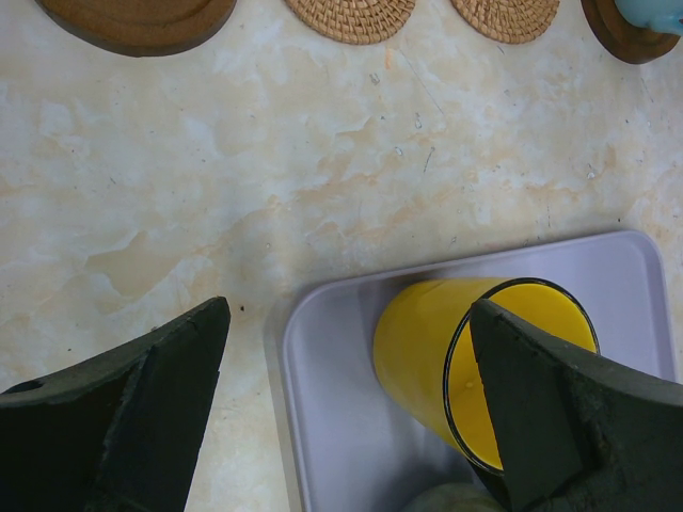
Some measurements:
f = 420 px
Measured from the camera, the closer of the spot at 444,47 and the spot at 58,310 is the spot at 58,310.
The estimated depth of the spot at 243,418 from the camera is 224 mm.
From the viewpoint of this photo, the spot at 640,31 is 330 mm away.
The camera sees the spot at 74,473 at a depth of 68 mm.
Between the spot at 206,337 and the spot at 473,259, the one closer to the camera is the spot at 206,337.
